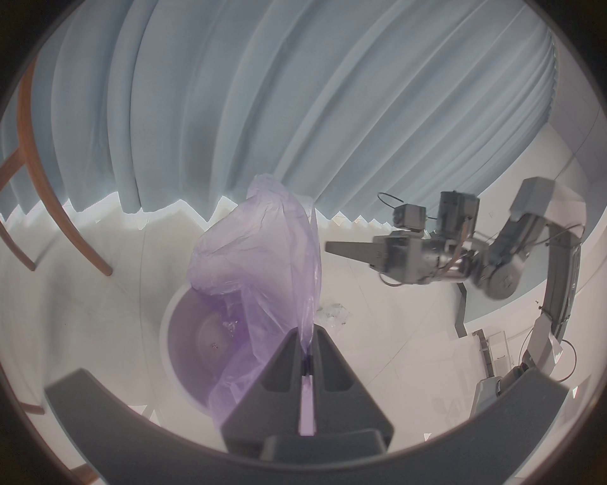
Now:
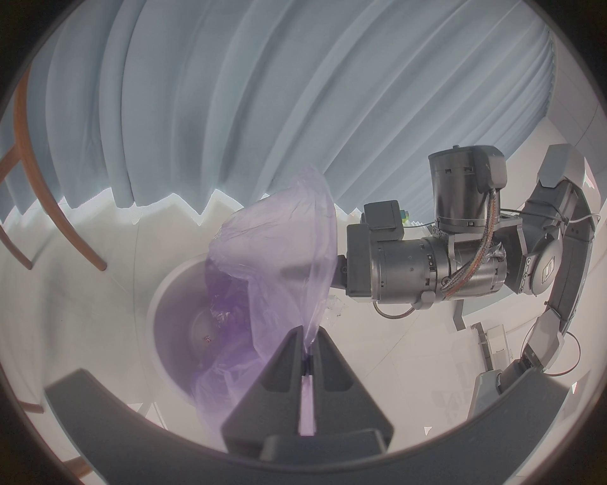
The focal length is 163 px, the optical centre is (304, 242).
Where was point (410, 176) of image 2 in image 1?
[413, 184]
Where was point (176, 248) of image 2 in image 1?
[183, 255]
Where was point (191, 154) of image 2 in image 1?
[200, 161]
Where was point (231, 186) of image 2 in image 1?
[238, 193]
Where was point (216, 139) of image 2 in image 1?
[226, 147]
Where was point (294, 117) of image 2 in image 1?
[303, 128]
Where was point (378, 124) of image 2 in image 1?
[384, 134]
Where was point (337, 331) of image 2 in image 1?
[341, 338]
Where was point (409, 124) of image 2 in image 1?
[414, 134]
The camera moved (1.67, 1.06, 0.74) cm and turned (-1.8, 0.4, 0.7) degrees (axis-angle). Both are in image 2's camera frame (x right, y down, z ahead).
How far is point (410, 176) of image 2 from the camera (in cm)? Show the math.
Match in image 1: (413, 184)
Lens distortion: too large to triangulate
Depth by eye ≈ 80.9 cm
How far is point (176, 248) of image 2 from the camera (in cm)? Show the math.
Match in image 1: (183, 255)
Lens distortion: too large to triangulate
Depth by eye ≈ 39.9 cm
